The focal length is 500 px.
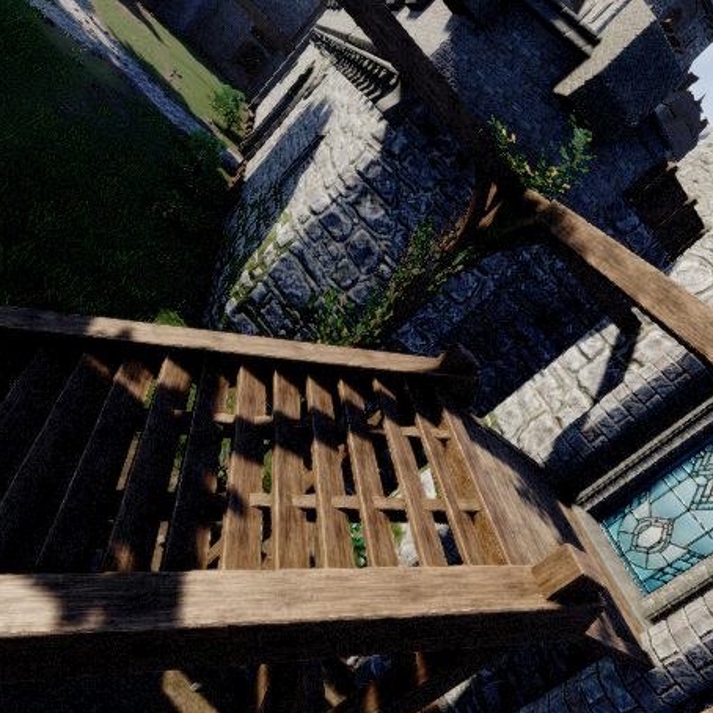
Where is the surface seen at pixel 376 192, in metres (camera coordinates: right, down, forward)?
(0.48, -3.82, 11.42)

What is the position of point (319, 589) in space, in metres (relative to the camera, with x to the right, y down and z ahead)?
(-0.24, 1.62, 3.65)

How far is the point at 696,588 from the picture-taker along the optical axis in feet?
19.2

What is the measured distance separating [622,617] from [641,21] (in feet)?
31.0

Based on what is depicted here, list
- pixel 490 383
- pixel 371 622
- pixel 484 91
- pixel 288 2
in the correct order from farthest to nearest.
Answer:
pixel 288 2 > pixel 490 383 > pixel 484 91 > pixel 371 622

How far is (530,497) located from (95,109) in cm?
1935

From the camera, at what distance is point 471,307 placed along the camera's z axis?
1199cm

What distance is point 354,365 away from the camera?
6.07 m

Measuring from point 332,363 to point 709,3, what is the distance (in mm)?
59900

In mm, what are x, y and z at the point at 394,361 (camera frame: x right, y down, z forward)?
(505, 57, 6331)

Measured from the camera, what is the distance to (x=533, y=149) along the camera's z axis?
373 inches

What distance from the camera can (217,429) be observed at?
16.7 ft

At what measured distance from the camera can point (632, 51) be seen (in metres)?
8.13

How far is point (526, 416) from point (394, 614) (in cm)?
633

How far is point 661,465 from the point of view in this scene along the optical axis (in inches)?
277

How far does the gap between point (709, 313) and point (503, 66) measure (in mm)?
8090

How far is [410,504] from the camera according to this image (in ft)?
15.2

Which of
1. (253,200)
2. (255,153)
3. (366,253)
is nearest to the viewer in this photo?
(366,253)

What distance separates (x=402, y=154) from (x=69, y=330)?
819 centimetres

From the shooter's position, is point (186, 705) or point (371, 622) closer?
point (371, 622)

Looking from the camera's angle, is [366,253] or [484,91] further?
[366,253]

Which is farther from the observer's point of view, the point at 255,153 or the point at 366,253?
the point at 255,153

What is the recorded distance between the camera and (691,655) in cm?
527
